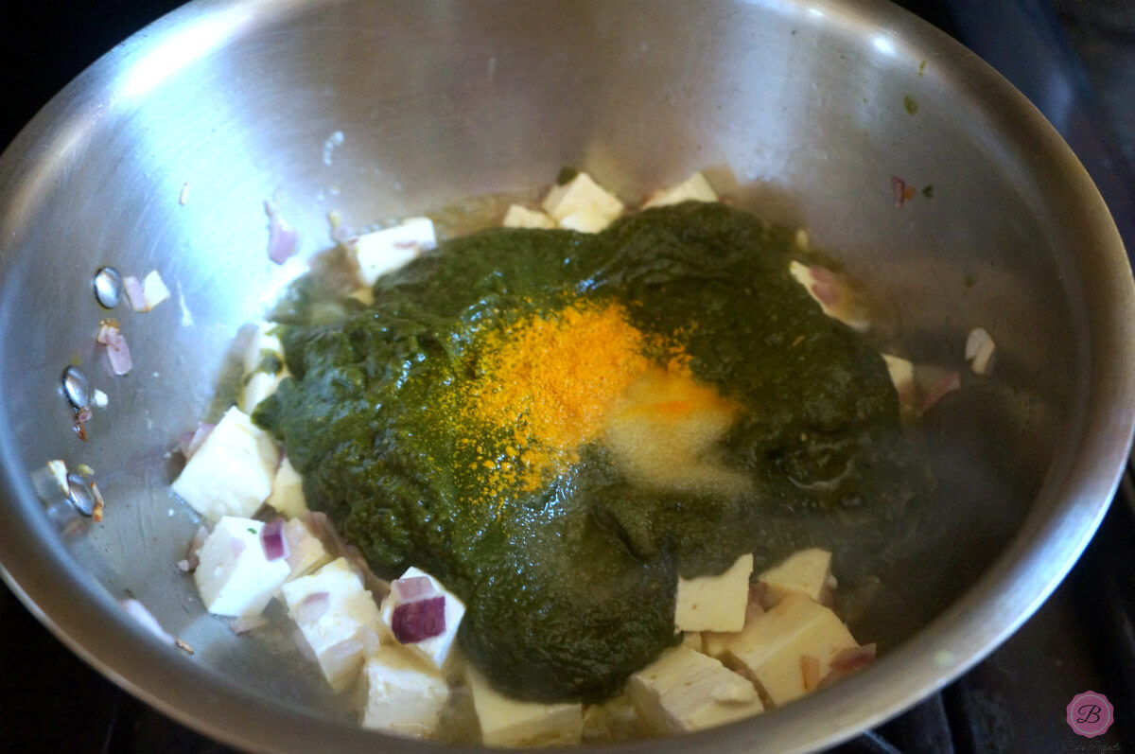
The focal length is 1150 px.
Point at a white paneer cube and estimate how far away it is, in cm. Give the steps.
Position in the image: (335, 619)
Opposite edges: (320, 568), (352, 682)
Span in pixels = sqrt((352 - 320)^2 + (682 - 568)^2) = 118 px
True span ≈ 2.6 cm
Depth = focal length * true span / span in pixels = 1150 * 2.6 / 118 = 25.3 cm
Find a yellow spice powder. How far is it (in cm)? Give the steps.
Position in the image: (554, 385)
Opposite edges: (486, 464), (622, 307)
Span in pixels = sqrt((622 - 486)^2 + (464 - 307)^2) = 208 px
True span ≈ 4.9 cm
Depth = focal length * true span / span in pixels = 1150 * 4.9 / 208 = 27.1 cm
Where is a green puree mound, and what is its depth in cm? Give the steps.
Position in the image: (585, 511)
Opposite edges: (290, 452), (899, 425)
Span in pixels = sqrt((899 - 290)^2 + (452 - 425)^2) = 610 px
True span ≈ 14.0 cm
Depth = focal length * true span / span in pixels = 1150 * 14.0 / 610 = 26.4 cm
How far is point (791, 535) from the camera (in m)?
0.260
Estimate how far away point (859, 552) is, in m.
0.260
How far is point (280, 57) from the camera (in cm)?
27.9
